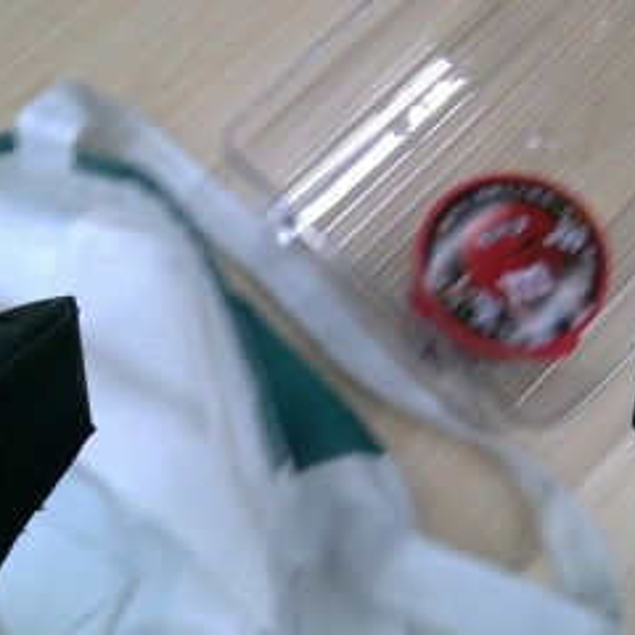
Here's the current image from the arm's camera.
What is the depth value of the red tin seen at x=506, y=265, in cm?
22.2

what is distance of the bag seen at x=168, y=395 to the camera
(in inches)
9.4

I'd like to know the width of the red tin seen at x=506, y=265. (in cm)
7.2

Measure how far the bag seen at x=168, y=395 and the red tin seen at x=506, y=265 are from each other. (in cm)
14.6

